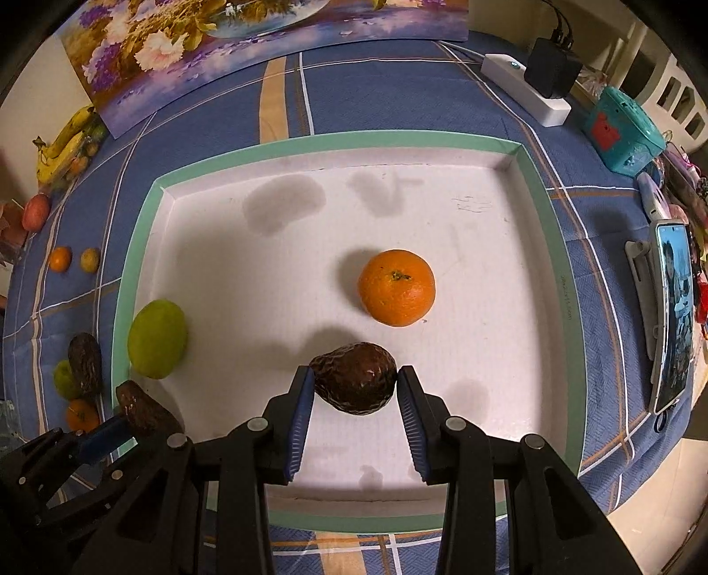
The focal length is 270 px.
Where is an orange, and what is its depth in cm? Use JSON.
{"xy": [397, 282], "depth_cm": 12.1}
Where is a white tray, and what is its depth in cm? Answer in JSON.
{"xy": [259, 240], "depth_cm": 16.8}
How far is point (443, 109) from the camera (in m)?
0.19
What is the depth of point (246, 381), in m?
0.15
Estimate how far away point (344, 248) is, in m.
0.16
